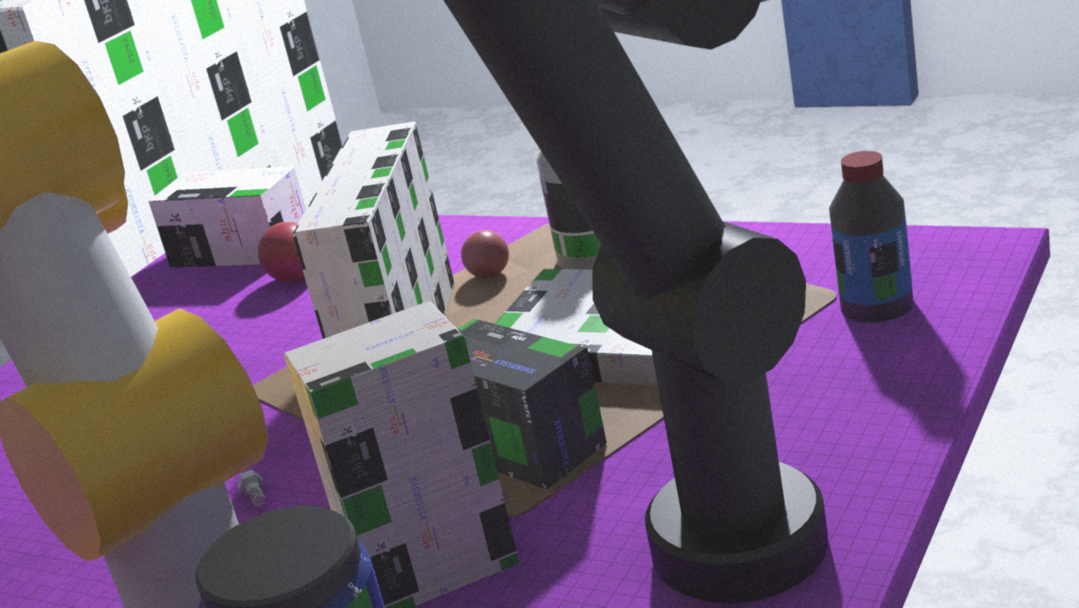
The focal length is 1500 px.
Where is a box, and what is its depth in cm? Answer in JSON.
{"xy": [406, 452], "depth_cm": 88.2}
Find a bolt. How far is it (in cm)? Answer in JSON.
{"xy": [252, 487], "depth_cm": 106.5}
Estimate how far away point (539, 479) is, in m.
1.007
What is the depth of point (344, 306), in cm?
111.5
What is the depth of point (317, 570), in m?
0.712
